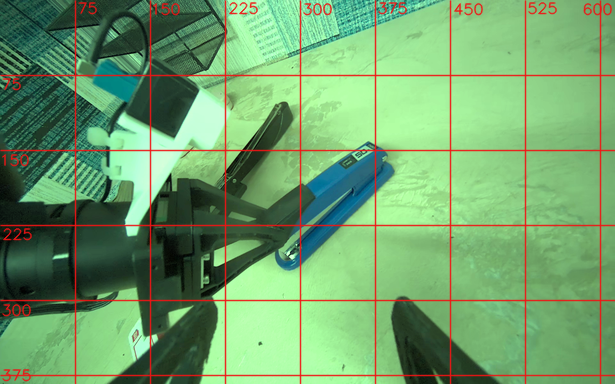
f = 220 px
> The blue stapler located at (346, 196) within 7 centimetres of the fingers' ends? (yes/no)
no
